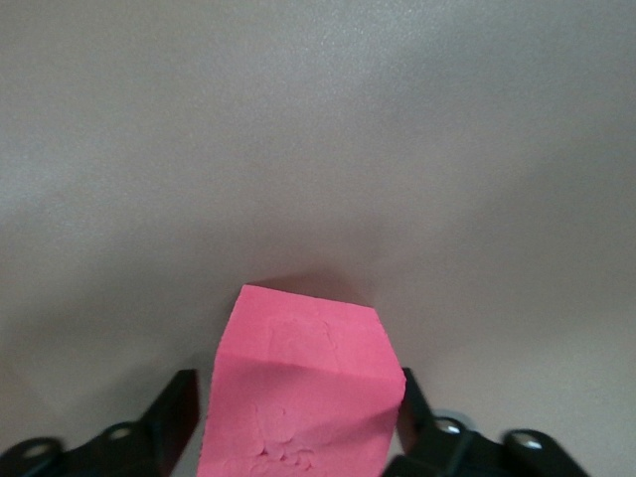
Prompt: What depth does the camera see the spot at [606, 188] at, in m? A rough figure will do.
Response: 0.17 metres

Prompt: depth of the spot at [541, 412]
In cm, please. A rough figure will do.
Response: 19 centimetres

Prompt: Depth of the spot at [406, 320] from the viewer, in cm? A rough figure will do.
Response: 18 centimetres

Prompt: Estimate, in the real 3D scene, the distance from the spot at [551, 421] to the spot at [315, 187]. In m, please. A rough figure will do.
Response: 0.17 metres

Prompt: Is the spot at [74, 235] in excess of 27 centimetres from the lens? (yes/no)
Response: no

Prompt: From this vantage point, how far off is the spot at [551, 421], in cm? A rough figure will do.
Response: 19 centimetres

